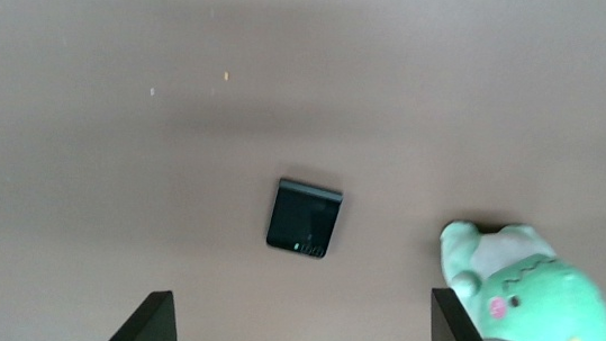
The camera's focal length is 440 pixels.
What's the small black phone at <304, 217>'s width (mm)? 71
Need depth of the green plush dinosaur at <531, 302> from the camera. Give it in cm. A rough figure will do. 34
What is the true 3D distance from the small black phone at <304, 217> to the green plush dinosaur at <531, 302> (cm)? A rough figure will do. 24
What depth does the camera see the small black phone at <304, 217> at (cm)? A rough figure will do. 48
